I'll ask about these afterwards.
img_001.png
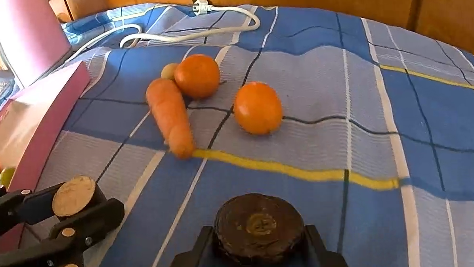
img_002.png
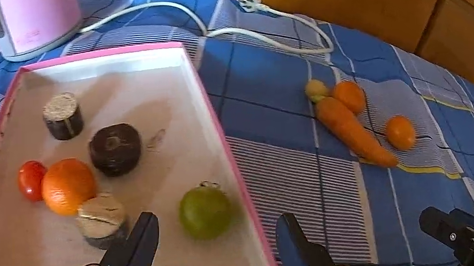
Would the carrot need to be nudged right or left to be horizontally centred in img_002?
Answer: left
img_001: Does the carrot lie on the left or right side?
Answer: left
